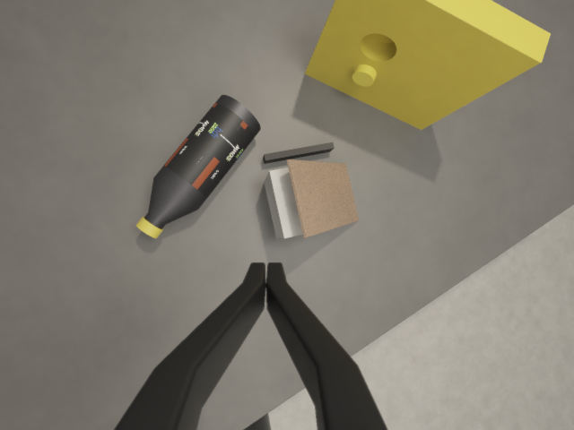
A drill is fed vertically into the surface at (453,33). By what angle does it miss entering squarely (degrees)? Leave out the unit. 90
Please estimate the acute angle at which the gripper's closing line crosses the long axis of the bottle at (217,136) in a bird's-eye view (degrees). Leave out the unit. 53
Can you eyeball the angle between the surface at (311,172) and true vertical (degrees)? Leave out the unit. 45
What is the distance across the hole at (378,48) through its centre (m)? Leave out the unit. 0.044
